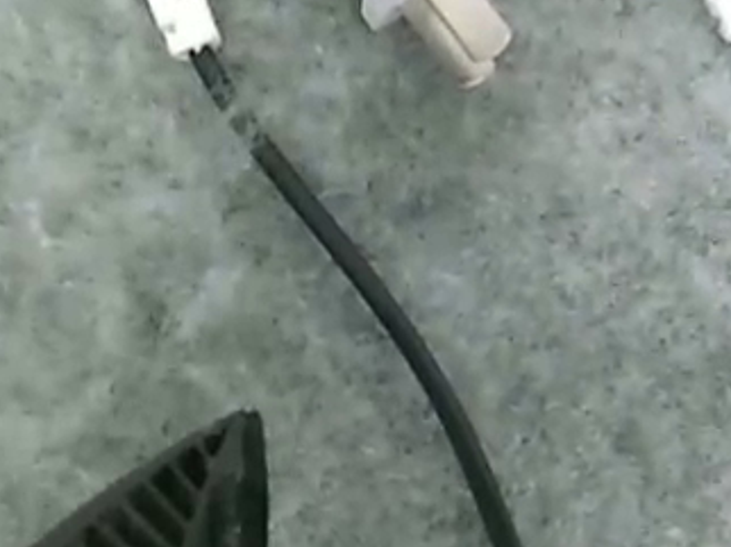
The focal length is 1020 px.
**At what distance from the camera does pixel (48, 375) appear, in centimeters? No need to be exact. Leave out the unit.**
13

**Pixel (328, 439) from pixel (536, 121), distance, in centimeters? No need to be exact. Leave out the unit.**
5

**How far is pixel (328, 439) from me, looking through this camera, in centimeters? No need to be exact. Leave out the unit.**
13

